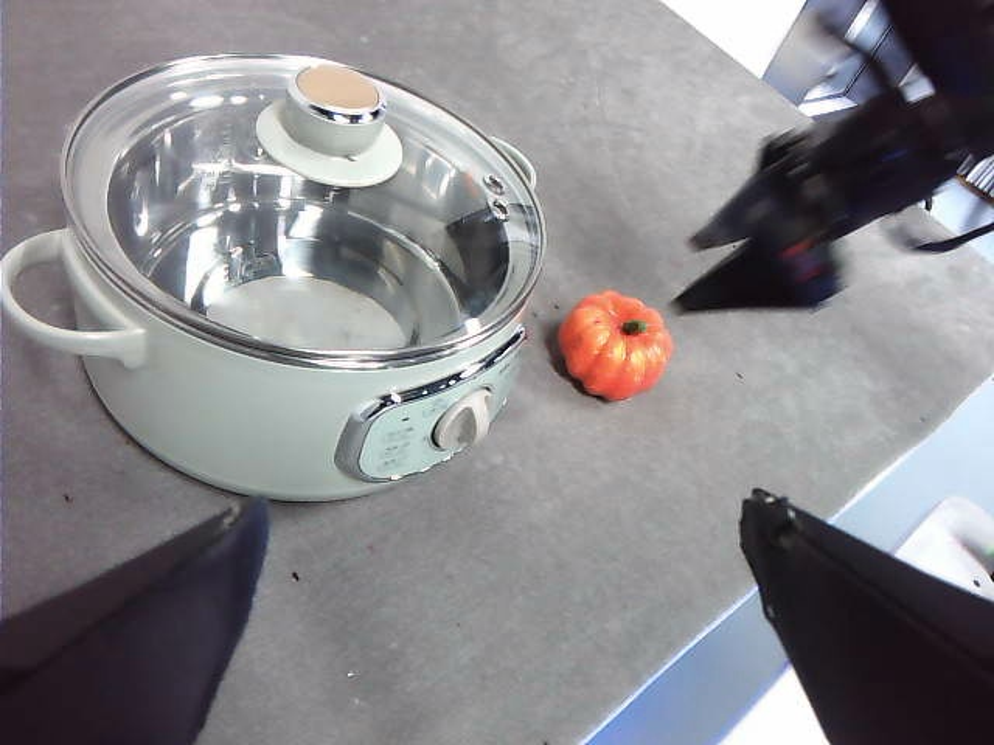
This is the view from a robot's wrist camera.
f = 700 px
Operator: If the orange pumpkin tows the lid behind it, which way is the pair heading in the image, right or left?
Robot: right
Operator: Cutting the photo along a vertical line between the orange pumpkin and the lid, which half, right or left, would the lid end up in?
Robot: left
Operator: In a Cartesian frame with y pointing up over the image, would subtracting the y of the lid from the y of the orange pumpkin give a negative or positive number?
Robot: negative
